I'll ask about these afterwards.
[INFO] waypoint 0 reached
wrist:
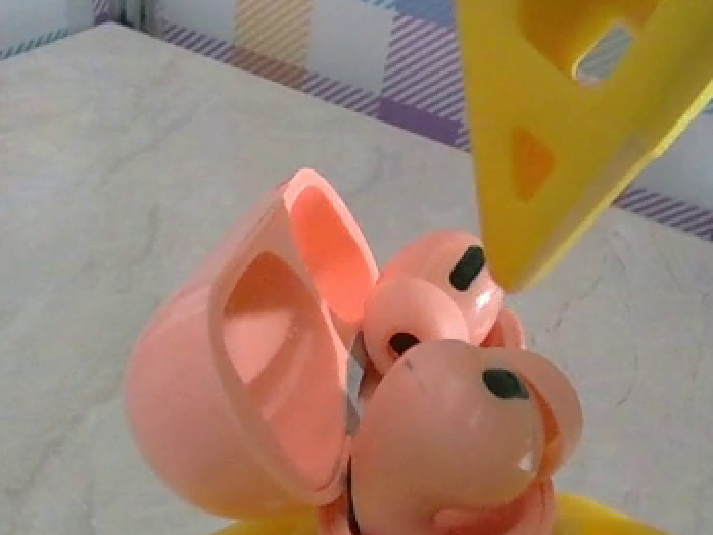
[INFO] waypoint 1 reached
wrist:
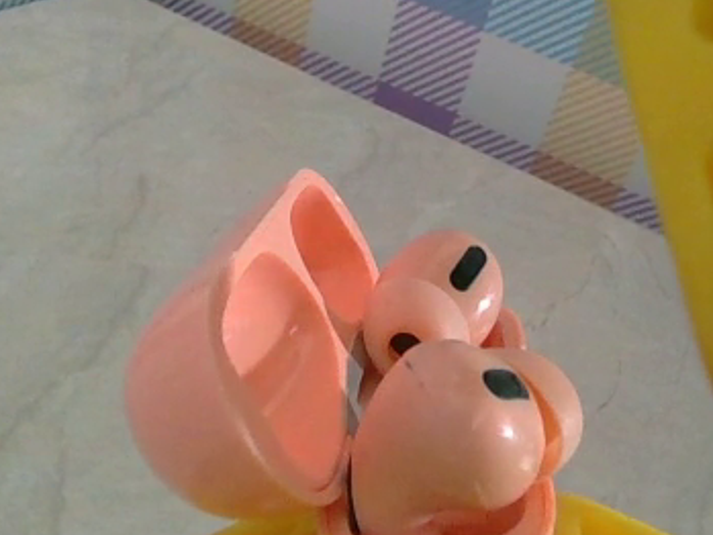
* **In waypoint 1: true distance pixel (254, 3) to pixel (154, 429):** 82 centimetres
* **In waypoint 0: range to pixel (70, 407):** 43 centimetres
